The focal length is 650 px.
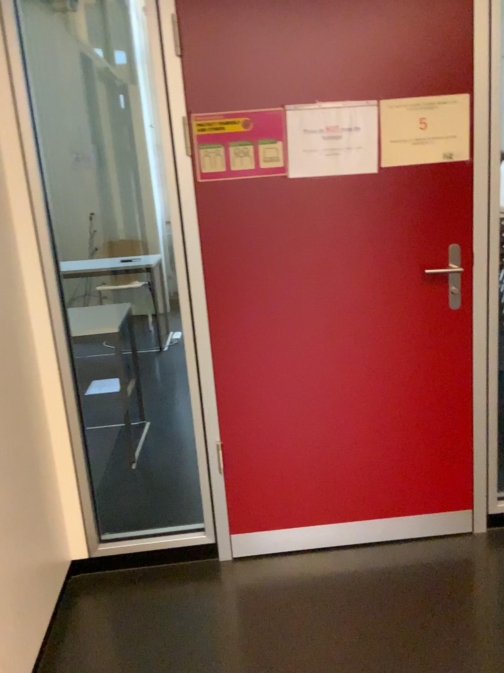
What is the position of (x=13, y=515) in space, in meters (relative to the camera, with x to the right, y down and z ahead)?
(-0.69, 0.52, 1.91)

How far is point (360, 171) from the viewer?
84.9 inches

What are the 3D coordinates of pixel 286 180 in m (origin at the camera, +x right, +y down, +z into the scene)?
(0.12, -0.52, 2.15)

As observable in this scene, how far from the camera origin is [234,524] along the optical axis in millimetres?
2466

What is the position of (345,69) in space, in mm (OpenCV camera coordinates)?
(300, -856, 2067)

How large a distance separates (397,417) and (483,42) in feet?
4.29

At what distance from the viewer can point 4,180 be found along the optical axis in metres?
2.00

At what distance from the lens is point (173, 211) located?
2.17 meters

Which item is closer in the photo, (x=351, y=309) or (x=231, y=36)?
(x=231, y=36)

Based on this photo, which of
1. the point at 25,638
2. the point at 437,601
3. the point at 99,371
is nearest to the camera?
the point at 25,638

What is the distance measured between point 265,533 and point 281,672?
610 millimetres

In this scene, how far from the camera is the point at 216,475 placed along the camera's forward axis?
2.40 m

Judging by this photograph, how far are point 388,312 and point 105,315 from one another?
1.76 metres

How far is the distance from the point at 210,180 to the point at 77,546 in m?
1.42

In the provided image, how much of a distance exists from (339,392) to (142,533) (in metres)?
0.99

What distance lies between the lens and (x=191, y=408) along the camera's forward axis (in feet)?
7.64

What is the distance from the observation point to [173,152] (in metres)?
2.11

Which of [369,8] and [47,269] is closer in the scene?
[369,8]

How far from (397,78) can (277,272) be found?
738 millimetres

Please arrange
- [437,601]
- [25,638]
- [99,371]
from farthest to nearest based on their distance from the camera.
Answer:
1. [99,371]
2. [437,601]
3. [25,638]

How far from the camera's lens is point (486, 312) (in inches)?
90.9

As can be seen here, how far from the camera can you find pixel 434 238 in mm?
2227
